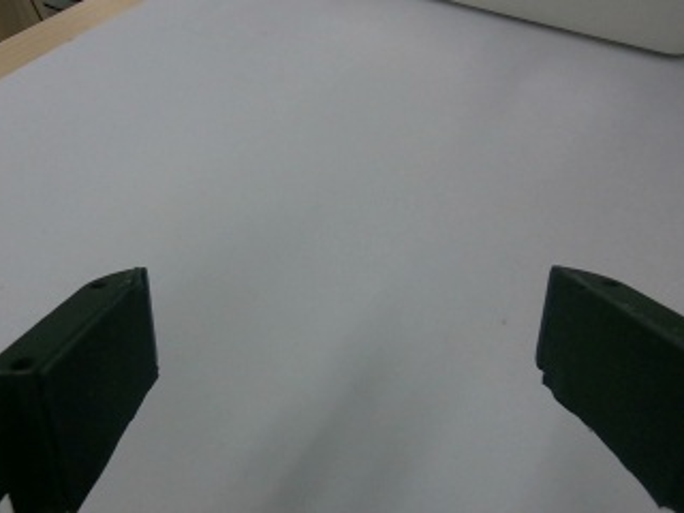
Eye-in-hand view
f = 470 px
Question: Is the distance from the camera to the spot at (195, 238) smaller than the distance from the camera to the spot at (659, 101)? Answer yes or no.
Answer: yes

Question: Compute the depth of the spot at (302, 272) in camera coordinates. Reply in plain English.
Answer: Somewhere near 210 millimetres.

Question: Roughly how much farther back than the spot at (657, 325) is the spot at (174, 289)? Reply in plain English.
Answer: Around 126 millimetres, I think.

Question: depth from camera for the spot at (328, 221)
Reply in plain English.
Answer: The depth is 229 millimetres.

